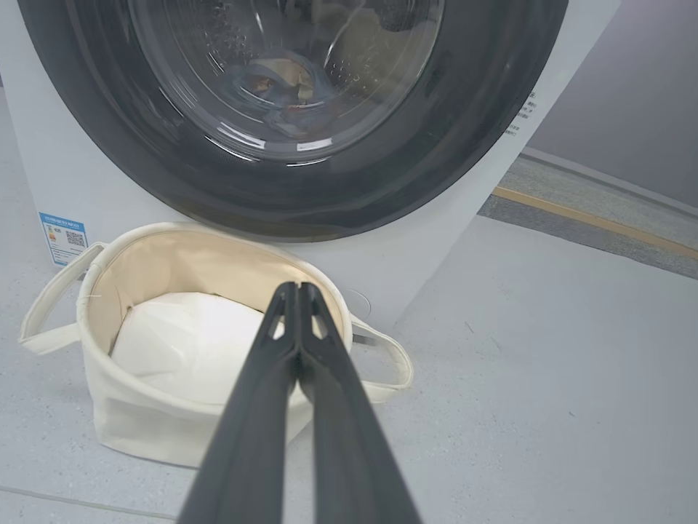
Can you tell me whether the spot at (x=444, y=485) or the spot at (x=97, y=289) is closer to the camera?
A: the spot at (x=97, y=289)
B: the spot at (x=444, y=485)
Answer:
A
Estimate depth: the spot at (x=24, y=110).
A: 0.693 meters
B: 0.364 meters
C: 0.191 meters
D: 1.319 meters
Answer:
B
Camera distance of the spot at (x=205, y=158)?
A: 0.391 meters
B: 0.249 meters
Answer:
A
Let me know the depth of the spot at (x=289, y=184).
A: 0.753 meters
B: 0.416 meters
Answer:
B
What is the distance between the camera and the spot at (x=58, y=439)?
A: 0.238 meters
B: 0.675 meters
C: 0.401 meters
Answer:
C
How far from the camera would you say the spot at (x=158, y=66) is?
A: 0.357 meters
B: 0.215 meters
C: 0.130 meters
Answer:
A
